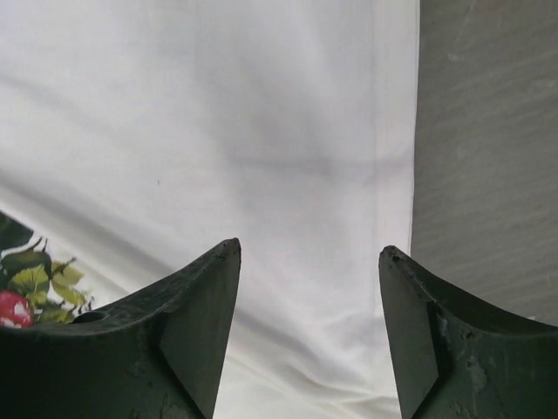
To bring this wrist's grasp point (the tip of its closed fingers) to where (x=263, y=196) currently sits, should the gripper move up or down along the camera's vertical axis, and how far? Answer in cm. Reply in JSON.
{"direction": "up", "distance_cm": 2.5}

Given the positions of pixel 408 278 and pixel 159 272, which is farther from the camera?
pixel 159 272

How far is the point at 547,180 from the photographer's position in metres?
0.20

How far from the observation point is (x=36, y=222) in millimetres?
256

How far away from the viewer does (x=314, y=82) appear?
0.20 meters

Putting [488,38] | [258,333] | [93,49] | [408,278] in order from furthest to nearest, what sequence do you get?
[258,333]
[93,49]
[488,38]
[408,278]

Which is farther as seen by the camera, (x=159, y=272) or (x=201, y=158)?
(x=159, y=272)

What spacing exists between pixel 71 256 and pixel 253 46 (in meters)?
0.18

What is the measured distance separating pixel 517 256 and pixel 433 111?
0.10m

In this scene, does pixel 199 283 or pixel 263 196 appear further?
pixel 263 196

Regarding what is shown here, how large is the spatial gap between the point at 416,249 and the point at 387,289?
10.3cm

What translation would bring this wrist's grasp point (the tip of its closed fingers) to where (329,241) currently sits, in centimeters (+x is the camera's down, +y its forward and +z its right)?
(0.2, 7.6, 1.9)

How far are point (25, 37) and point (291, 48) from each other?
0.495ft

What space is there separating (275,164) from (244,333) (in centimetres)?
11.2

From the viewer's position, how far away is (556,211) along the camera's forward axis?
0.20 meters

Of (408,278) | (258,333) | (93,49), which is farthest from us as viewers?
(258,333)

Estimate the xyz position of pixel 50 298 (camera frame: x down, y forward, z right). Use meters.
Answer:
(0.060, 0.269, -0.154)

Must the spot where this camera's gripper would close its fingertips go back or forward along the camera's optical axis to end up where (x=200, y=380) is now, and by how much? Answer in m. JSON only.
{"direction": "back", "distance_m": 0.047}

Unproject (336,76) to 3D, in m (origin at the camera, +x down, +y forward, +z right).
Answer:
(-0.071, 0.199, 0.031)

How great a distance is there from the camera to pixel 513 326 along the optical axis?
65 millimetres

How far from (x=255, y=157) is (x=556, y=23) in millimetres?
172

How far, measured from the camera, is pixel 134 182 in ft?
0.78

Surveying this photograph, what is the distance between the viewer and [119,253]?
0.819 feet

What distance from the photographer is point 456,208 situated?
0.687 ft

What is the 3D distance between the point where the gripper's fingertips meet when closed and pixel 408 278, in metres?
0.05

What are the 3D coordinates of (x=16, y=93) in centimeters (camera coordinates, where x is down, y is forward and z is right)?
(-6.8, 23.4, -15.3)

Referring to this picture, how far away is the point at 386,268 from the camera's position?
129mm
